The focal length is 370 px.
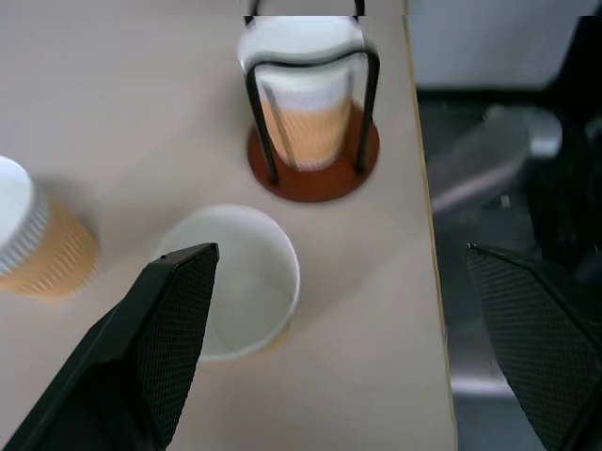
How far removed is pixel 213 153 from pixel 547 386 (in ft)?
0.95

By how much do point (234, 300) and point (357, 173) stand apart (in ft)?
0.44

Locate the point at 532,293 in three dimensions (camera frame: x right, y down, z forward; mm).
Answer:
(47, 13, 75)

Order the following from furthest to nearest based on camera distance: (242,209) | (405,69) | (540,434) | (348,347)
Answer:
(405,69) > (348,347) > (242,209) > (540,434)

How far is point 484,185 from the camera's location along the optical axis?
42.4 cm

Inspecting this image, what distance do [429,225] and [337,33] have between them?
148 millimetres

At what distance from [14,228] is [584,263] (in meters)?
0.46

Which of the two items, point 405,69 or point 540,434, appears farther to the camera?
point 405,69

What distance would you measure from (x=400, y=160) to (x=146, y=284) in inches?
10.31

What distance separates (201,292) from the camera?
0.09m

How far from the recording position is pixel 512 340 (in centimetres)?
8.2

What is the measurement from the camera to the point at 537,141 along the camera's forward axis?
1.264ft

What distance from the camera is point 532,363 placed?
0.07 metres

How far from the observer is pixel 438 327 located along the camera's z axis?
0.25 metres

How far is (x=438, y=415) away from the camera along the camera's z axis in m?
0.23

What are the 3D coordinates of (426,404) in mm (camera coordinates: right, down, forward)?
(79, 112, 232)

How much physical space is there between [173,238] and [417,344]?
0.556ft

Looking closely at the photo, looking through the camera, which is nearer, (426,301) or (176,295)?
(176,295)

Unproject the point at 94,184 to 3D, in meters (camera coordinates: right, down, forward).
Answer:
(-0.174, -0.037, 0.309)

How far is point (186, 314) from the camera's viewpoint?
7.9 cm

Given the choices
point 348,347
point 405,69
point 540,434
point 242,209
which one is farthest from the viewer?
point 405,69

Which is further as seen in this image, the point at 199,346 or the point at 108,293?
the point at 108,293

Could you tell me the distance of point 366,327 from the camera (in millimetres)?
253
